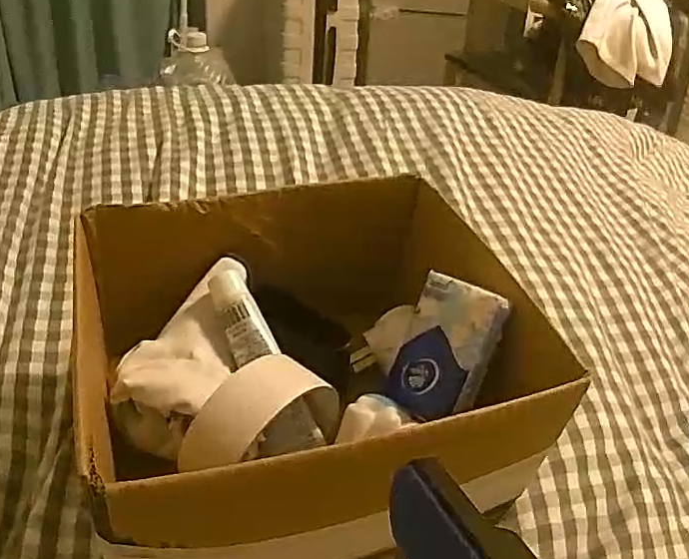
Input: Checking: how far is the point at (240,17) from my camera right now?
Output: It's 225.1 cm away.
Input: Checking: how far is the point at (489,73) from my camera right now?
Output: It's about 186.4 cm away.
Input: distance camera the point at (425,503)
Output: About 10.2 cm.
